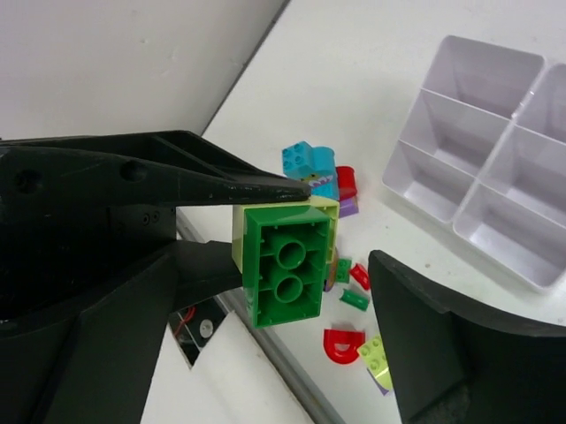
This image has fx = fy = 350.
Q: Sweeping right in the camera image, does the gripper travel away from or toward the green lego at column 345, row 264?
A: toward
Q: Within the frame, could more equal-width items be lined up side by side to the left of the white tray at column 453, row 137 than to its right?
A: yes
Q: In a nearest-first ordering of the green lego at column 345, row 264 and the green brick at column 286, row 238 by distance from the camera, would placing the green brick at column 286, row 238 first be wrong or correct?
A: correct
